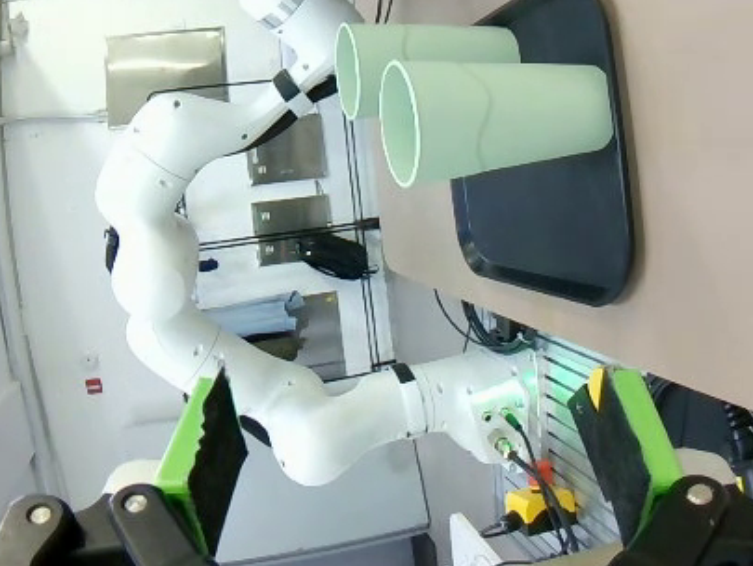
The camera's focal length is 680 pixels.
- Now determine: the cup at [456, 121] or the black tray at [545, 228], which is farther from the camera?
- The black tray
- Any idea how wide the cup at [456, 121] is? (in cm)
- ~7.1 cm
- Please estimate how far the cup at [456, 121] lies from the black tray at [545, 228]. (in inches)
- ~8.5 in
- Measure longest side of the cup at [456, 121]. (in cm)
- ~17.1 cm
